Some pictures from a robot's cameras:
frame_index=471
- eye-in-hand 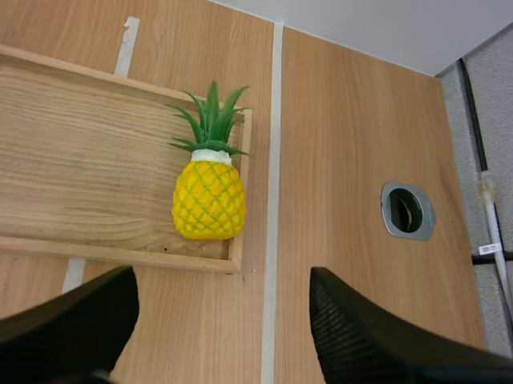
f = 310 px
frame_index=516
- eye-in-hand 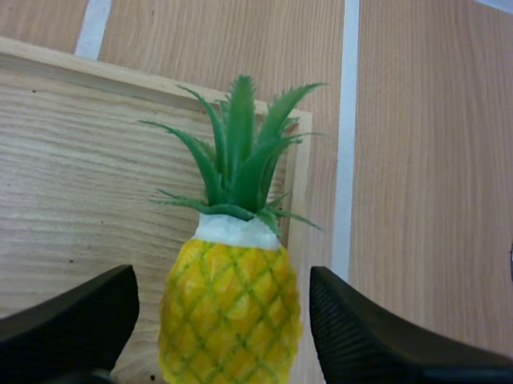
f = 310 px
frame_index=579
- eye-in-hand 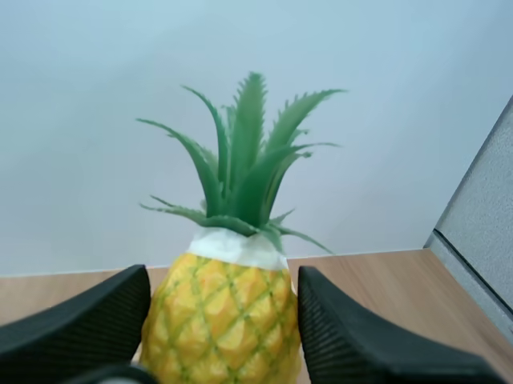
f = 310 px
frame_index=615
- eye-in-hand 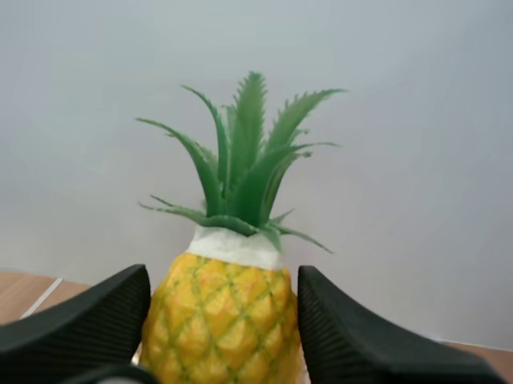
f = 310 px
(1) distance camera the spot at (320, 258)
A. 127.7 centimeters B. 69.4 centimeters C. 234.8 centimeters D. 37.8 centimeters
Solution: D
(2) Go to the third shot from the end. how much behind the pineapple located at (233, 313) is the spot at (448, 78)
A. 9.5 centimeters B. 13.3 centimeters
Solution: B
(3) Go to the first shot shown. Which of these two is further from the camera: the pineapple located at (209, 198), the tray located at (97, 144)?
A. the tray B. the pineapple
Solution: A
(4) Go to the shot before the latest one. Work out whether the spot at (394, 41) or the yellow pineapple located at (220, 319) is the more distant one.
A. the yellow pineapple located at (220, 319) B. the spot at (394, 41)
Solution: B
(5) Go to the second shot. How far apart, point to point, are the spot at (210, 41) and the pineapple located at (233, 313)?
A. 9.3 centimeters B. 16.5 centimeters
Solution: B
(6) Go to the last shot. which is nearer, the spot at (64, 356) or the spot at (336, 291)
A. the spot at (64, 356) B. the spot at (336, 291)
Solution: A
